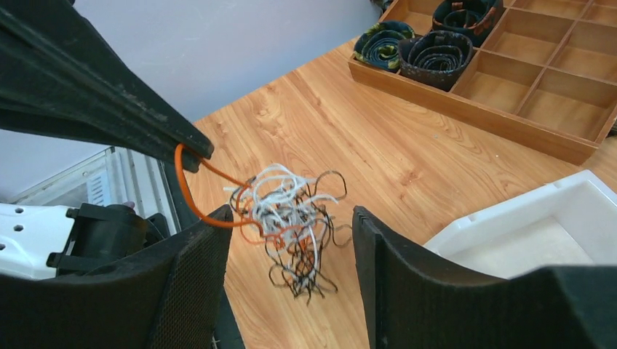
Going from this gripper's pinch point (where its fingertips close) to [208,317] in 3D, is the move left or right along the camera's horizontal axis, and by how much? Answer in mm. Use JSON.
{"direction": "left", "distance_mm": 28}

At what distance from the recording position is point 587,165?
0.38 meters

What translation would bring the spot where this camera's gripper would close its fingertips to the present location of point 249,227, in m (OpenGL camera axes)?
(-0.071, -0.056, -0.286)

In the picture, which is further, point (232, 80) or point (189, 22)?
point (232, 80)

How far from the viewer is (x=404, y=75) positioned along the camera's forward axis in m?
0.47

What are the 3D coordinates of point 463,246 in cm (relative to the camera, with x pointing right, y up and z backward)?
(17.4, -8.2, -34.3)

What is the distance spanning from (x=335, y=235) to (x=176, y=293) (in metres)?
0.33

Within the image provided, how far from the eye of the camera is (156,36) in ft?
1.64

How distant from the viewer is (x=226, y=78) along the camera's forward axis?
60.6 cm

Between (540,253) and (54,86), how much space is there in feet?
1.40

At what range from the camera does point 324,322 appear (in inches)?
13.68

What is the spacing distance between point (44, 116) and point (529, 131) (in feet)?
1.53

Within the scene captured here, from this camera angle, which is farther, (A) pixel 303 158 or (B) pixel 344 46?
(B) pixel 344 46

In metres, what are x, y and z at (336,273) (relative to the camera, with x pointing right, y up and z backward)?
(0.037, -0.120, -0.375)

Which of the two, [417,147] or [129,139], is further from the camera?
[417,147]

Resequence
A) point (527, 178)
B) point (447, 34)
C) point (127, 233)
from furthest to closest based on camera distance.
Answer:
point (447, 34)
point (527, 178)
point (127, 233)

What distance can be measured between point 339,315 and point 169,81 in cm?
47.8

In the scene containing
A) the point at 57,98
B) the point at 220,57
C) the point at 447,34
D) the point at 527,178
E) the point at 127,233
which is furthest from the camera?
the point at 220,57

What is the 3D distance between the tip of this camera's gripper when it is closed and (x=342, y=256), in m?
0.26

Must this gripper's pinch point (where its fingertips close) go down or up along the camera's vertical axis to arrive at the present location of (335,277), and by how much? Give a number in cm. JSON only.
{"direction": "down", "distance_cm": 10.5}

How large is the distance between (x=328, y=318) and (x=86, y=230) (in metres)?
0.27

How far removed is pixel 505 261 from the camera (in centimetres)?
34.1

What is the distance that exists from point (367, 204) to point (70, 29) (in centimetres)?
37.4

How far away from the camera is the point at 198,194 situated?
48.7 cm

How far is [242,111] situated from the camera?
572 millimetres

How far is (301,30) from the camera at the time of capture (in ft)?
2.00

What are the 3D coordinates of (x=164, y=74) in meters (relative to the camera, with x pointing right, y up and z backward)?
(-0.247, 0.172, -0.546)
